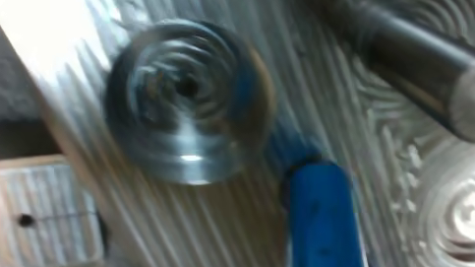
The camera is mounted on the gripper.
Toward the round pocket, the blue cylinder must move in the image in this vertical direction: up.
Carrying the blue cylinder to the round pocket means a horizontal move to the left in the frame.
